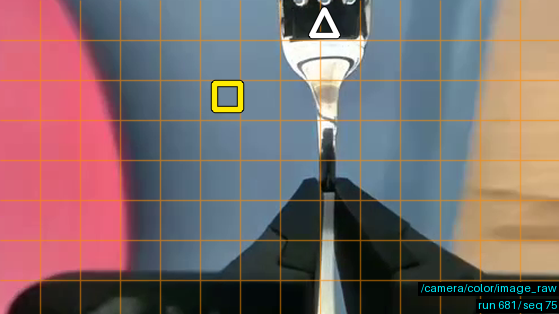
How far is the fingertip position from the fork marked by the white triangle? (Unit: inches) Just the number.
1.9
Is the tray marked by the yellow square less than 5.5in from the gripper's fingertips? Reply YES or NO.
YES
